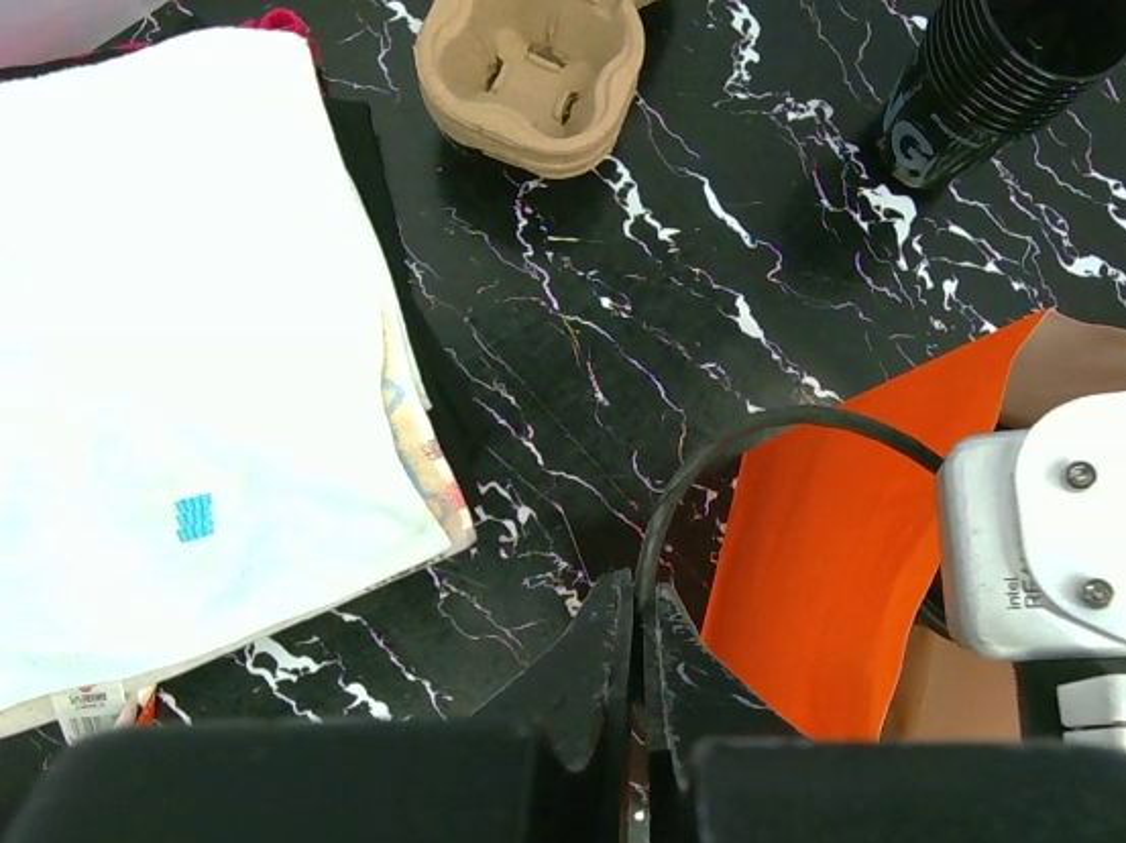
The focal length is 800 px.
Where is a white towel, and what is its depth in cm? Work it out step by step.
Position in the image: (186, 347)
Opposite edges: (53, 73), (241, 644)
Apparent span = sqrt((241 - 53)**2 + (644 - 73)**2) = 601 px
Real span ~ 27.3 cm
Distance from the camera = focal length * real span / apparent span = 800 * 27.3 / 601 = 36.3 cm
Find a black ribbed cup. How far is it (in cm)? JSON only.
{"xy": [1000, 72], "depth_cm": 37.5}
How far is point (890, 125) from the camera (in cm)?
46.7
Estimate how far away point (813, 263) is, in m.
0.487
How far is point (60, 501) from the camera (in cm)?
36.6
